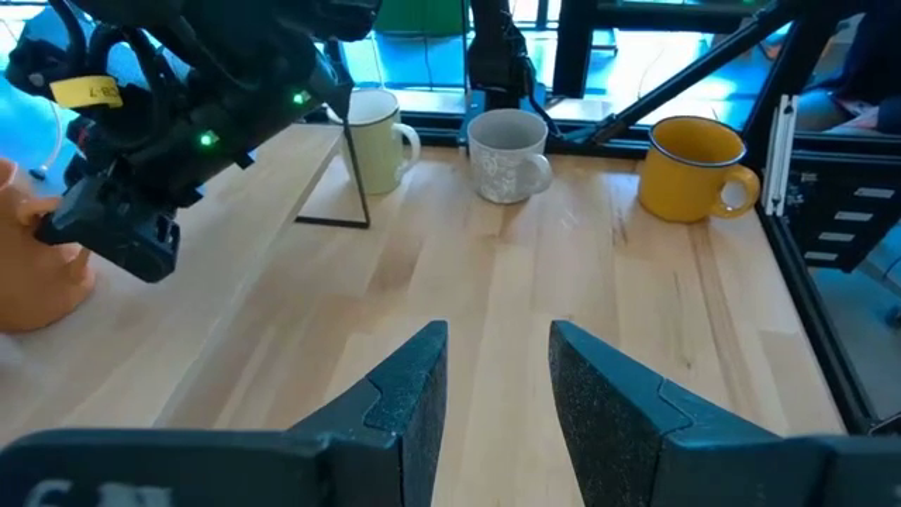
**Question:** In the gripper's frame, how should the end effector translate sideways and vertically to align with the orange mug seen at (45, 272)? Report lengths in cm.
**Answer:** Shift 29.3 cm to the left and 6.0 cm down.

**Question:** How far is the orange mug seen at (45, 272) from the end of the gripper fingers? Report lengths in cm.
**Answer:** Something like 35.5 cm.

